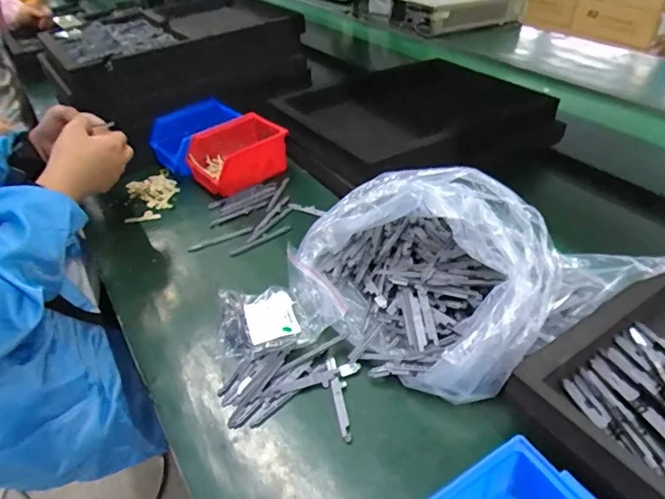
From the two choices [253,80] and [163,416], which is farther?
[253,80]

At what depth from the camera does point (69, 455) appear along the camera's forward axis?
650mm

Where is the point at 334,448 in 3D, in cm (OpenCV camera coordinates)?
(0.2, 17.5, 41.4)

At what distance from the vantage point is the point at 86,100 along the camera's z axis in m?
0.785

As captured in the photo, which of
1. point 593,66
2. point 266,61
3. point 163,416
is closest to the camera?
point 163,416

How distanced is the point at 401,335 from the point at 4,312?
418mm

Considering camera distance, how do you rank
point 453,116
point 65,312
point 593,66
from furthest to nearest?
point 593,66 > point 453,116 > point 65,312

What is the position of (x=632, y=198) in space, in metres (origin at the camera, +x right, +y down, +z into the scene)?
(0.538, -0.092, 0.844)

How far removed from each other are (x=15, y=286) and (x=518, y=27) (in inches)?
62.01

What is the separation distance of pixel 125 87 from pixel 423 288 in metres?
0.590

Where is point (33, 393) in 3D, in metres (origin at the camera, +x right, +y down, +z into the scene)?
(-0.391, 0.189, 0.614)

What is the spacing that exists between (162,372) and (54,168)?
0.287m

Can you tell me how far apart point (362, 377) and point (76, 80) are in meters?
0.653

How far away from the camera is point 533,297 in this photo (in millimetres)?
406

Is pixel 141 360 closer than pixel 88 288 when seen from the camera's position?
Yes

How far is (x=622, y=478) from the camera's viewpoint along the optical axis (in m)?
0.314

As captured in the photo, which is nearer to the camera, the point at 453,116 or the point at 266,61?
the point at 453,116

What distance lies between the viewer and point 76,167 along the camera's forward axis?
0.586 meters

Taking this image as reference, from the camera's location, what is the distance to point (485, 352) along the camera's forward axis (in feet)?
1.339

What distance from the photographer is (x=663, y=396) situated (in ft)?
1.199

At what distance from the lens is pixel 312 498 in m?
0.383

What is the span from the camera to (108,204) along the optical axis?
28.91 inches

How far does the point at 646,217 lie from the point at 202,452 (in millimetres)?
830
